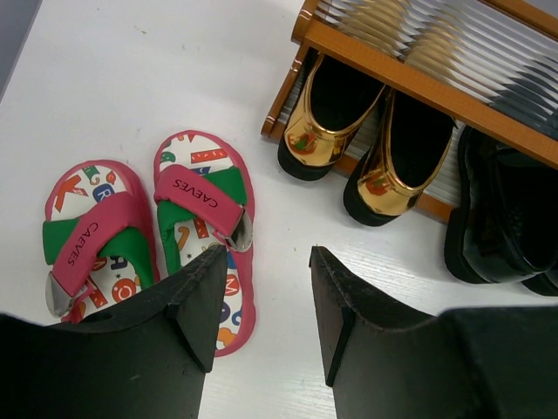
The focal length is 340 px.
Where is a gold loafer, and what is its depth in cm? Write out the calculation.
Location: (337, 96)
Opposite edges: (295, 108), (352, 137)
Apparent span = √((352 - 295)² + (137 - 108)²) = 64 px
True span ≈ 6.5 cm
Distance from the camera = focal length × true span / apparent span = 340 × 6.5 / 64 = 34.5 cm
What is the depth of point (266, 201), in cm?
42.7
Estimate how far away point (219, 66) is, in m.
0.446
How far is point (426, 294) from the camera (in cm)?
43.5
